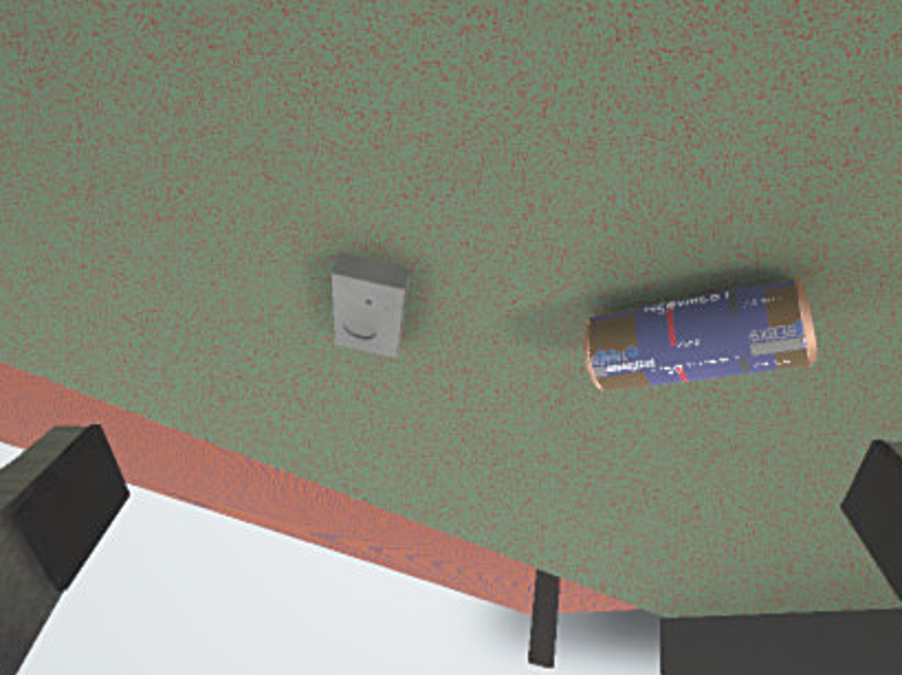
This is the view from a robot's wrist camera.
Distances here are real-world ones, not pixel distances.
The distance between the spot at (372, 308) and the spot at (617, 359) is 171 mm.
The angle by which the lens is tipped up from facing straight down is 56 deg.
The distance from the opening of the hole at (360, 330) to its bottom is 3 mm.
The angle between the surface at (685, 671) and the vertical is 0 deg.
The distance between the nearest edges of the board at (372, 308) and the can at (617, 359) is 122 mm.
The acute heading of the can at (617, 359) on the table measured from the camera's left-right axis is 31 deg.
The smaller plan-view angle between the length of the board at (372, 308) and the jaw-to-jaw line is 81 deg.
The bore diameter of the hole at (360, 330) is 24 mm.
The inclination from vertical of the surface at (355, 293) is 90 deg.
